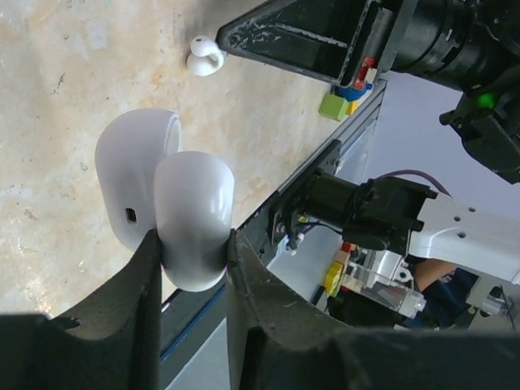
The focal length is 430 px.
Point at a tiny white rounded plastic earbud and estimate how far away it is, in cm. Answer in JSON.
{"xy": [206, 59], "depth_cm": 28.5}
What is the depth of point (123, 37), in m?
0.227
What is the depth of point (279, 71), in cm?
39.6
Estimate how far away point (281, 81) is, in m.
0.406
